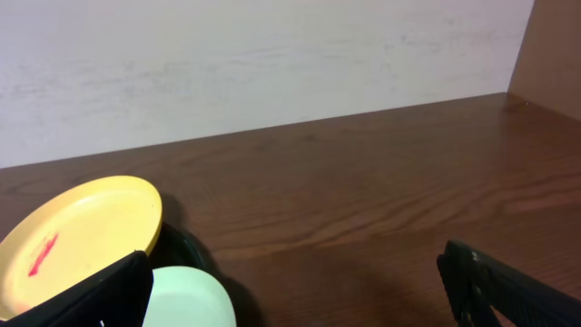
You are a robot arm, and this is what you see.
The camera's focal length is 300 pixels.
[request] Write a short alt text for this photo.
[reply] A gripper's view of a dark wooden surface with two pale rounded items at the lower left.
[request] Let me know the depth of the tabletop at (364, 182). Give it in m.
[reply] 0.422 m
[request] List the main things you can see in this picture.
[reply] wooden surface, pale wall, cream-yellow object, pale green object, black gripper fingers
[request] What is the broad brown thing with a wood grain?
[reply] It is a wooden surface, like a tabletop.
